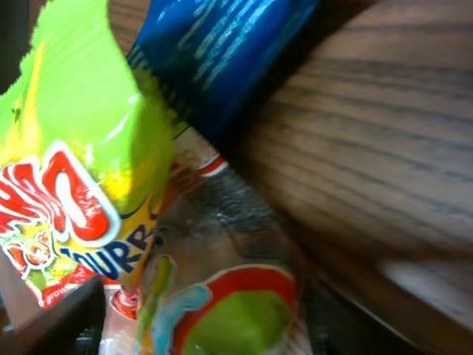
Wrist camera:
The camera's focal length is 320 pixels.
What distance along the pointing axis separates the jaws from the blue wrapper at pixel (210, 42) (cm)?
Approx. 1.8 centimetres.

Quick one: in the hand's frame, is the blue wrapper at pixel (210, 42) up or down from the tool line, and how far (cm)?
6.8 centimetres up.

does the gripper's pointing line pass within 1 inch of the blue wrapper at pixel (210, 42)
no

